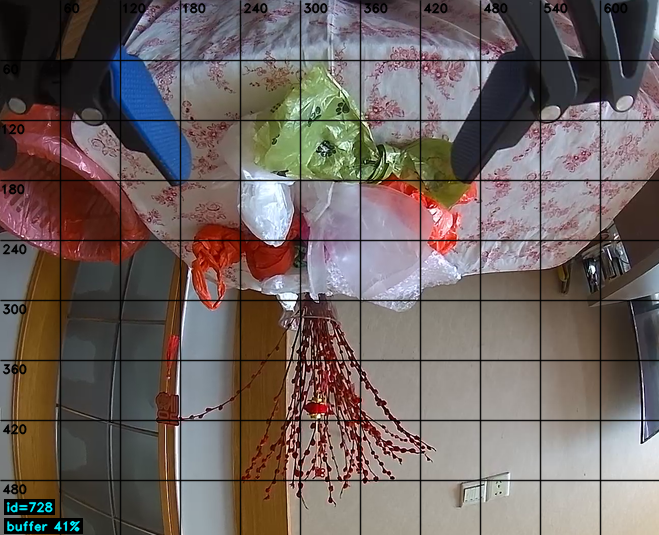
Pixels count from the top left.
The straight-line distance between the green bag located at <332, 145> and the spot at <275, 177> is 53 mm.
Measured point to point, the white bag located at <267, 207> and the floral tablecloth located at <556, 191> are 335 mm apart.
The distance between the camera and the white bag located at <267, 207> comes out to 237 mm.
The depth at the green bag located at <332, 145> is 239 mm.
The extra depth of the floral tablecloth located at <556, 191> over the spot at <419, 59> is 122 mm.
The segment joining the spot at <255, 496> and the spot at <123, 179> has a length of 859 mm.
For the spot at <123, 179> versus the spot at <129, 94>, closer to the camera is the spot at <129, 94>.
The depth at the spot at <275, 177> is 234 mm.
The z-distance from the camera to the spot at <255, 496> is 700 mm.
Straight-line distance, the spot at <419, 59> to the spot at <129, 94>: 193 mm.
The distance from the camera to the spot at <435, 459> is 743 mm.
